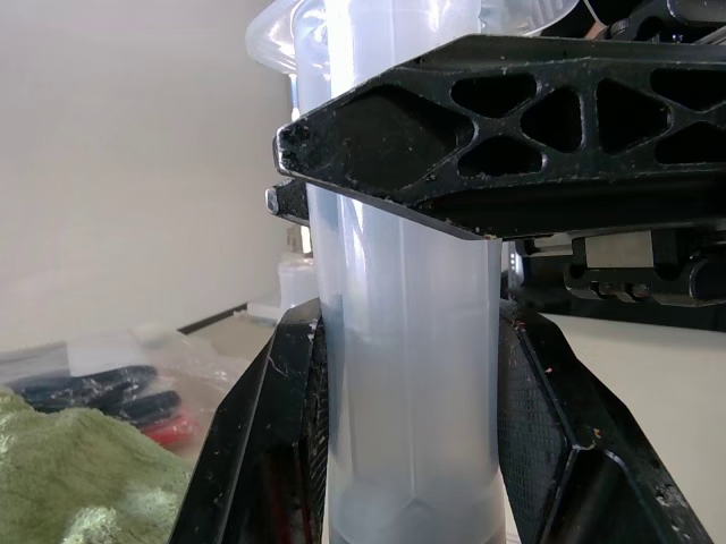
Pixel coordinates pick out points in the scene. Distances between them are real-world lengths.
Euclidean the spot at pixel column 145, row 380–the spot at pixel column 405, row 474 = 13.2 inches
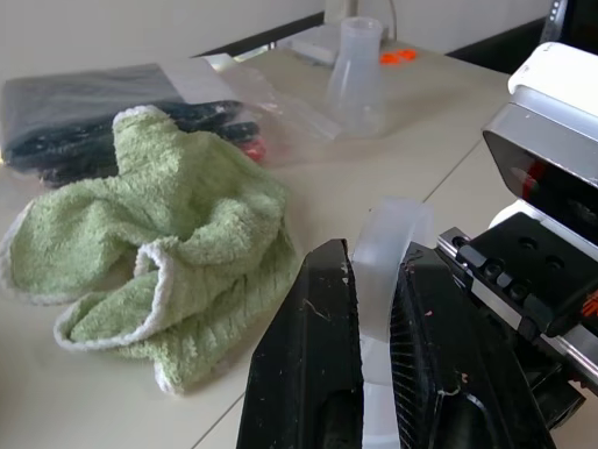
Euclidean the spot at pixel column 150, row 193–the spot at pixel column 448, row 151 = 14.2 inches
